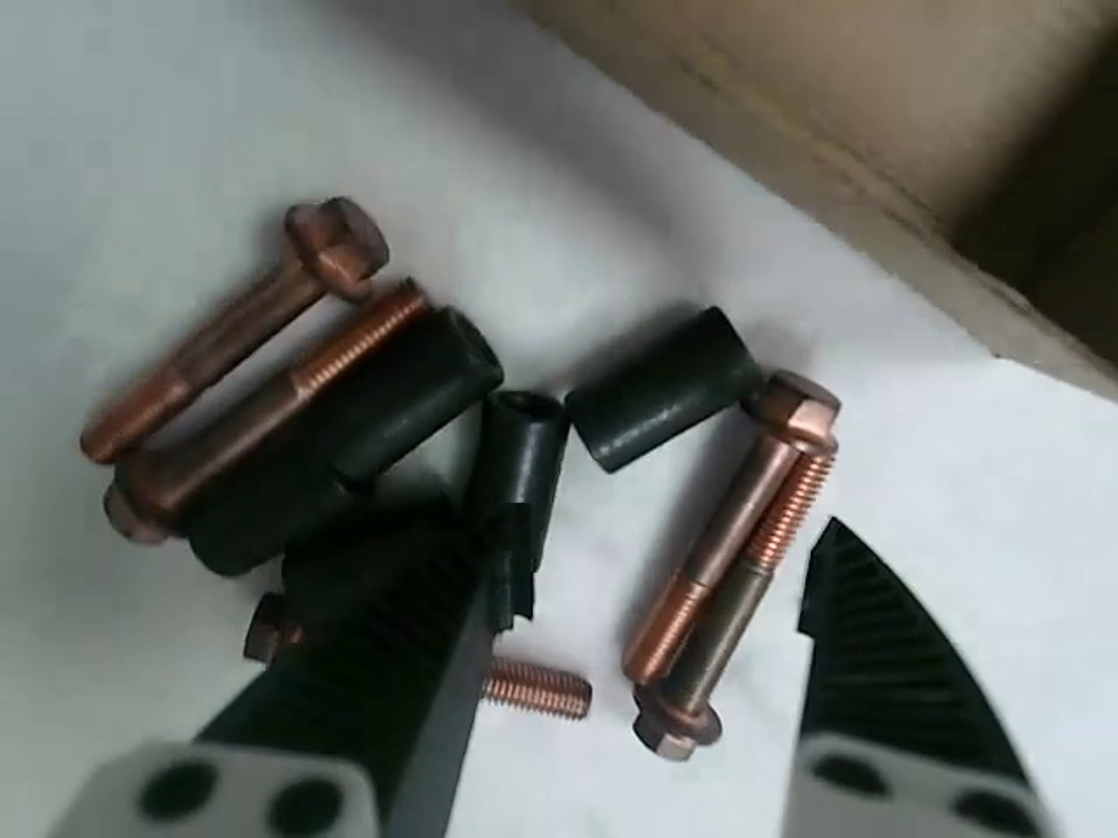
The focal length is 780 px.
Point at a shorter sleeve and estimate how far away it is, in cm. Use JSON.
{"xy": [664, 388], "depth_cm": 13.7}
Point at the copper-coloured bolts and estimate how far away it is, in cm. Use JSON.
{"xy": [727, 524], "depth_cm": 15.3}
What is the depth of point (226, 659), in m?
0.175
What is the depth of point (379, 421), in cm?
14.0
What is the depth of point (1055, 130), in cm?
13.6
